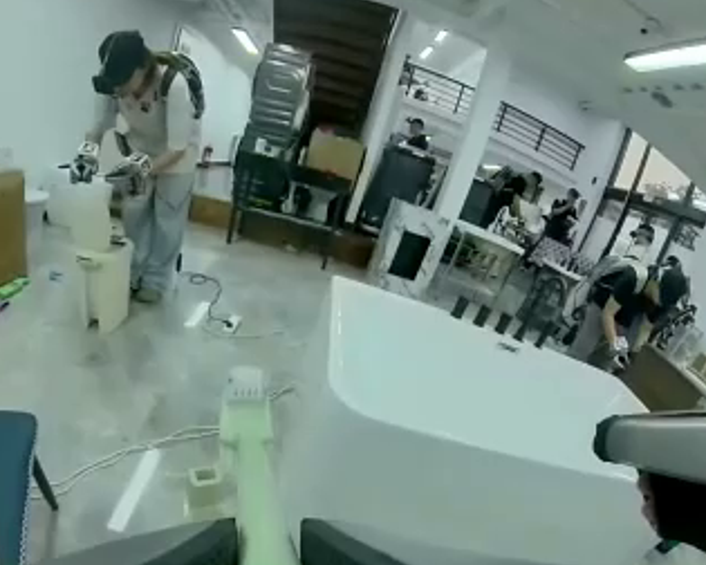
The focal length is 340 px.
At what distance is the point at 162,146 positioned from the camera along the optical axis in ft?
4.717

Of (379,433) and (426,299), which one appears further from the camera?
(426,299)

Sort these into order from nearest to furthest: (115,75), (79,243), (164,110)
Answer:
(115,75) < (79,243) < (164,110)

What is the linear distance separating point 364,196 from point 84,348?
3043mm

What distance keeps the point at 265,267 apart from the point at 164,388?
164.4 centimetres

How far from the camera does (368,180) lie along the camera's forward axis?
11.917ft

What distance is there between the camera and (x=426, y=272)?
319.1 cm

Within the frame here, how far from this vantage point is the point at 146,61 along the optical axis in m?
1.100

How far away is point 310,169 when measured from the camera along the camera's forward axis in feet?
9.205

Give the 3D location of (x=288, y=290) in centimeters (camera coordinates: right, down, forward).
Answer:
(-46.2, 5.1, 240.8)

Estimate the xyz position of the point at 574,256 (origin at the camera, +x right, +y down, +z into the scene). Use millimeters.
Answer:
(2694, -377, 3975)

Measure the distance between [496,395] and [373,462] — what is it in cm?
85.5

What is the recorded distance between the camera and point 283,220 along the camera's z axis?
339.1 cm

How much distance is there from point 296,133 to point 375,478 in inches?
135.28

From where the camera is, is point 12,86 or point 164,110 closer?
point 164,110

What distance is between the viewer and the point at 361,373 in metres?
1.233

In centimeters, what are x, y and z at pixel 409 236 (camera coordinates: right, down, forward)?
(49.2, -40.4, 304.6)

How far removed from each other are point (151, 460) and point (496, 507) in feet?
3.218

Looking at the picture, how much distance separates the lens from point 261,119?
329.0 cm

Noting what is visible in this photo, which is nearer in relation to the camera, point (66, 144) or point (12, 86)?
point (12, 86)

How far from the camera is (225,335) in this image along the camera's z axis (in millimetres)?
1610

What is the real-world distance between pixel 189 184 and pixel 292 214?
1610mm

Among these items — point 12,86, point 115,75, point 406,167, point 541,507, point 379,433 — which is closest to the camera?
point 379,433
